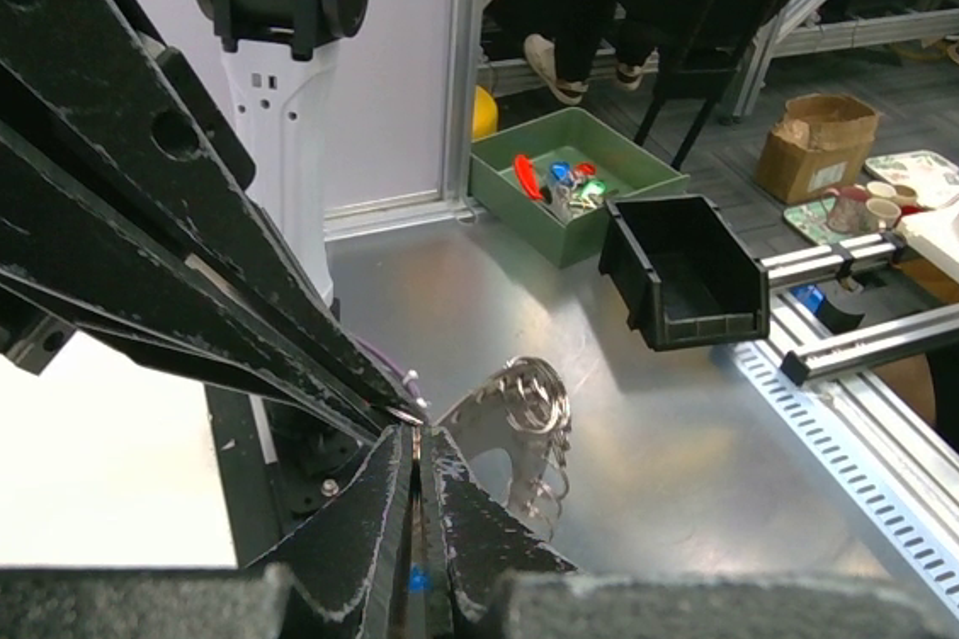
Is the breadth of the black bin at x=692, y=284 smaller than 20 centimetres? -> Yes
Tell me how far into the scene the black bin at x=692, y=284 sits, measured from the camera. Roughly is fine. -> Approx. 81 centimetres
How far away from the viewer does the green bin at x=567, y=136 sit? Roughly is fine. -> Approx. 100 centimetres
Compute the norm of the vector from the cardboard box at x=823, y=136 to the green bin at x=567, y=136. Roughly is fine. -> Approx. 193 centimetres
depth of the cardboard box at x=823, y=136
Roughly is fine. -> Approx. 248 centimetres
